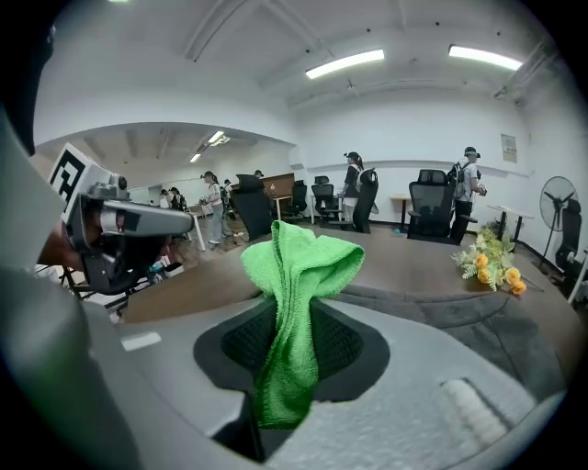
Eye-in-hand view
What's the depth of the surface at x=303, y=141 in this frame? About 322.1 cm
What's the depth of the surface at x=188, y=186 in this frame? About 428.9 cm
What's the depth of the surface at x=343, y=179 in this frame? About 307.1 cm
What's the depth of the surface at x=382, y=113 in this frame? About 202.0 cm
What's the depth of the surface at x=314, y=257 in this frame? About 10.3 cm
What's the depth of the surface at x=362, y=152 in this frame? About 258.5 cm
